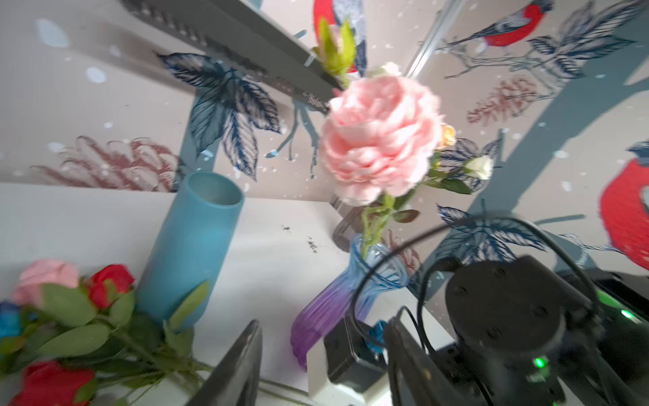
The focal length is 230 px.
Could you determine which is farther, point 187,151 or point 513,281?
point 187,151

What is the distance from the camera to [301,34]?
563mm

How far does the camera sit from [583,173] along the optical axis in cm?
55.4

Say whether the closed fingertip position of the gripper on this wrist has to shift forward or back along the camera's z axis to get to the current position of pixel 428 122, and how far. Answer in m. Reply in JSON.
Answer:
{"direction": "forward", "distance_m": 0.027}

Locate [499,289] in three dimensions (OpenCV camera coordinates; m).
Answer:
(0.113, 0.054, 0.145)

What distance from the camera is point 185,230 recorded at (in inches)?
10.25

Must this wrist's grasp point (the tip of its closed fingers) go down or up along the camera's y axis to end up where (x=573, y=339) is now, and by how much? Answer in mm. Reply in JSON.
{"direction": "down", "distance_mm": 27}

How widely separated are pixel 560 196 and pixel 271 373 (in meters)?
0.766

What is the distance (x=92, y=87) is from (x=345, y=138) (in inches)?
20.22

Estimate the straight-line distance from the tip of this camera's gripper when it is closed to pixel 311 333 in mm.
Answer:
323

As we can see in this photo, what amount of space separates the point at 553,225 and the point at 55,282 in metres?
0.949

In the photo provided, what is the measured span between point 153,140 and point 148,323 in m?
0.363

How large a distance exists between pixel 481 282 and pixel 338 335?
10.1 centimetres

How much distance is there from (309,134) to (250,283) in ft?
1.558

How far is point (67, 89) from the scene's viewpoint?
37.8 cm

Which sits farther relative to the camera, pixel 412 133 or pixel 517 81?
pixel 517 81

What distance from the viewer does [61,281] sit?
25.6cm

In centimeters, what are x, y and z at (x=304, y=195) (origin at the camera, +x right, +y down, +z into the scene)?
(-7.4, -1.1, 91.6)

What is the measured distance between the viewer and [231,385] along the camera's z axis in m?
0.064

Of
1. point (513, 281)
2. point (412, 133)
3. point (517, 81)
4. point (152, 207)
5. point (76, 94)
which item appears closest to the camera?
point (412, 133)

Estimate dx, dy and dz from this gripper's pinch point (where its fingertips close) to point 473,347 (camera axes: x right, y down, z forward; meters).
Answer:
(0.090, 0.032, 0.041)

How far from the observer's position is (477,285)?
0.152 metres

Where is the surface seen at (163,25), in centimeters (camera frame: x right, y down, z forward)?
(-20.6, -20.7, 29.4)

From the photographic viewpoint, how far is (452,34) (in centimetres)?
77.7

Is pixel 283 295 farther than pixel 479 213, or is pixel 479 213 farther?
pixel 479 213

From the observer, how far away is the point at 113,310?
0.276 m

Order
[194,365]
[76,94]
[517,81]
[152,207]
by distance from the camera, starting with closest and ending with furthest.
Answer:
[194,365], [76,94], [152,207], [517,81]
